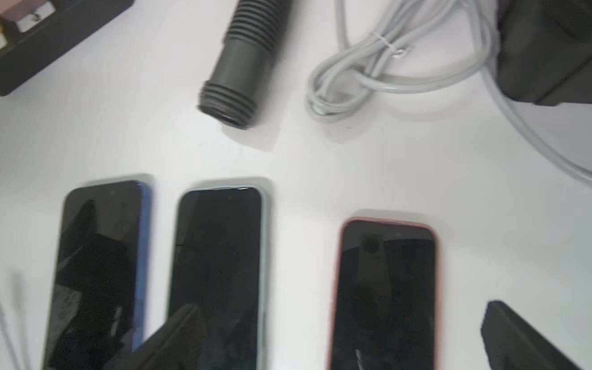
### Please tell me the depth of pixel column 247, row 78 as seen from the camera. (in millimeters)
Approximately 248 mm

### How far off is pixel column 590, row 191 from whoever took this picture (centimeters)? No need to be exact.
Approximately 20 cm

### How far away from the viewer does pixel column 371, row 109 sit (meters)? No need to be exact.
Approximately 0.25 m

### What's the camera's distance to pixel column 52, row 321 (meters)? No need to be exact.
Approximately 0.27 m

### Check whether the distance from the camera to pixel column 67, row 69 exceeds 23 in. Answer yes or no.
No

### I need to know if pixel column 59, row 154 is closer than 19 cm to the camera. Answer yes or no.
No

